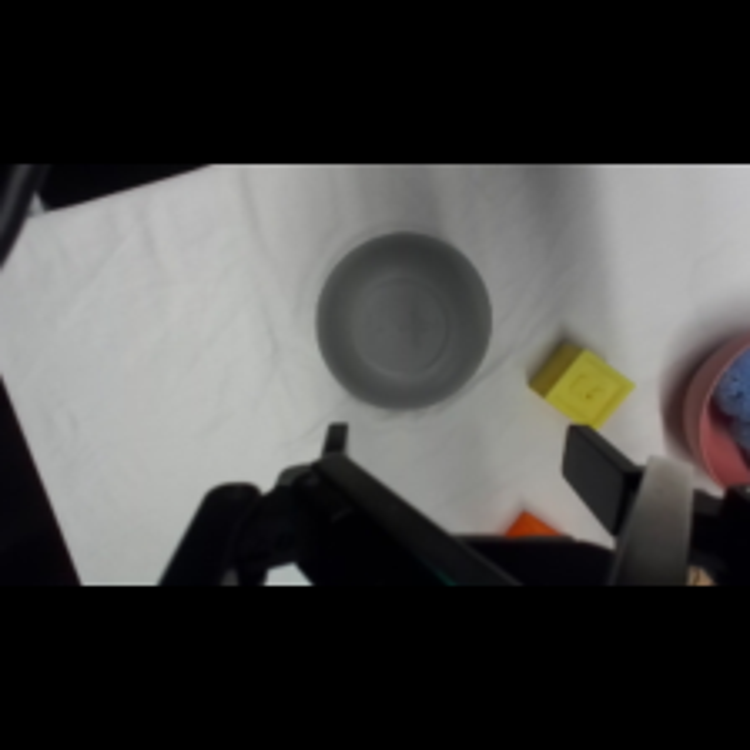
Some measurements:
0.3 meters of clearance, enough for the round grey disc? Yes or no?
Answer: Yes
Looking at this photo, what's the depth of the round grey disc?
Answer: 0.346 meters
